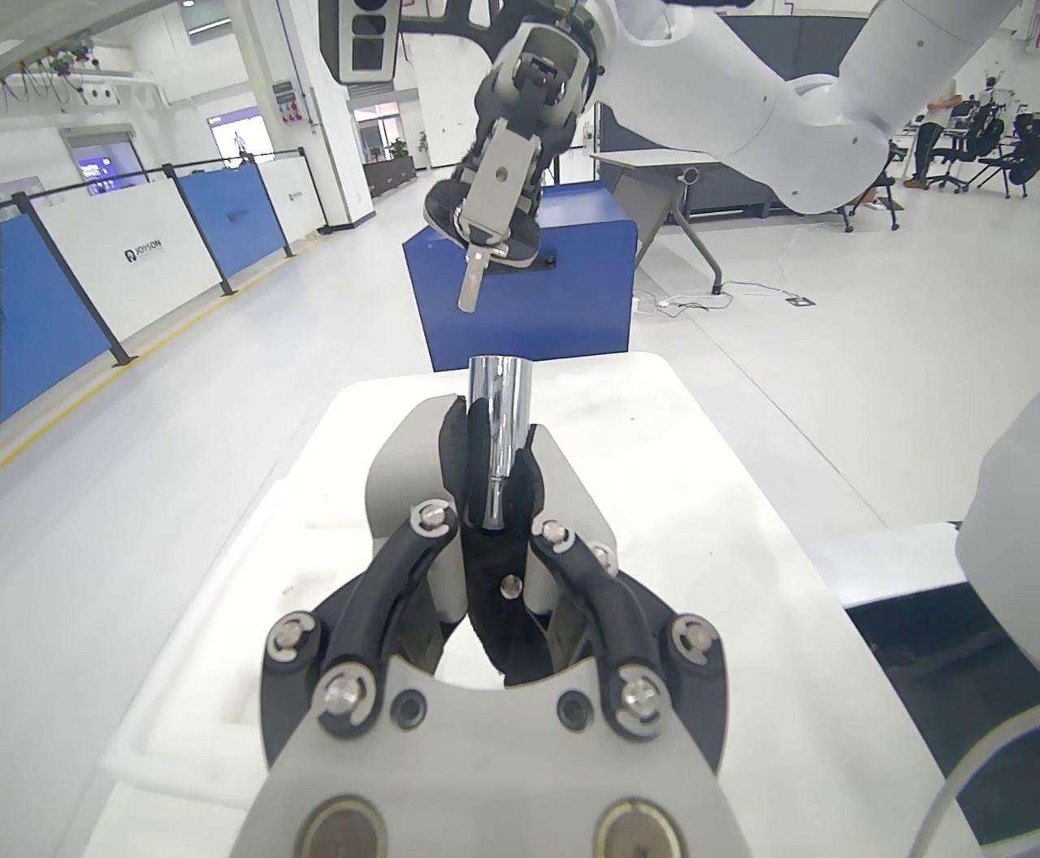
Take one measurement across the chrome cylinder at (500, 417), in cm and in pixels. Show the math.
Real size ≈ 5.0 cm
Edge pixels: (500, 356), (500, 529)
Size in the image = 529 - 356 = 173 px
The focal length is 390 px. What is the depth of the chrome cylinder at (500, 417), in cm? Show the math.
Distance from the camera = focal length × real size / size in the image = 390 × 5.0 / 173 = 11.3 cm
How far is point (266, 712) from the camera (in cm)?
6.0
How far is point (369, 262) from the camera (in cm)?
397.1
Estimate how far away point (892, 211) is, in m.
3.166
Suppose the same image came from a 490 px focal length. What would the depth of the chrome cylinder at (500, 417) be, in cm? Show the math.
Distance from the camera = focal length × real size / size in the image = 490 × 5.0 / 173 = 14.2 cm
